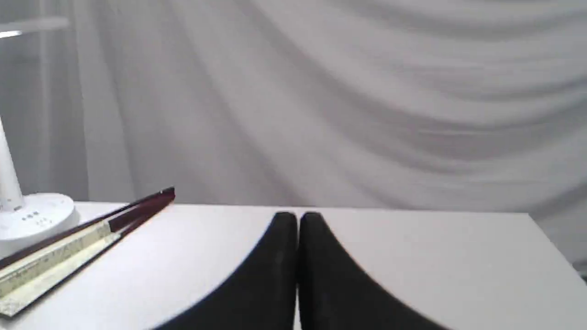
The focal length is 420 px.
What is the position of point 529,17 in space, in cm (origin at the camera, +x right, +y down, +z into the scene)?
(74.4, -39.4, 135.3)

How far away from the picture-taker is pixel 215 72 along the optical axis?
4.800ft

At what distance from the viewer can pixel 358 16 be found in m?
1.379

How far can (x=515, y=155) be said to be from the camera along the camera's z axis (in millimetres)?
1519

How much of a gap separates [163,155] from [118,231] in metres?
0.913

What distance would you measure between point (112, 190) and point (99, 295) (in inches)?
46.42

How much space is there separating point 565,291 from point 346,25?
3.373 feet

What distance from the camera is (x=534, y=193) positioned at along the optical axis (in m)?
1.569

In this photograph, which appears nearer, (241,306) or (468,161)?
(241,306)

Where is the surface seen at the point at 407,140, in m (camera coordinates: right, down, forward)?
(0.396, 0.002, 1.523)

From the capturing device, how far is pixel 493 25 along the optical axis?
1368 millimetres

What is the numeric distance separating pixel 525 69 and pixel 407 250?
1.042 m

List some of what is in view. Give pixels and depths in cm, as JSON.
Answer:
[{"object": "fan", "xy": [78, 243], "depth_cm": 67.6}]

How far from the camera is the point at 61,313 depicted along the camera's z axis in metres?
0.551

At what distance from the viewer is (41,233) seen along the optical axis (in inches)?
26.30

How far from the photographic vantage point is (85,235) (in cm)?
68.7

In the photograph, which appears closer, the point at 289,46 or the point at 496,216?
the point at 496,216

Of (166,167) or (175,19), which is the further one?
(166,167)
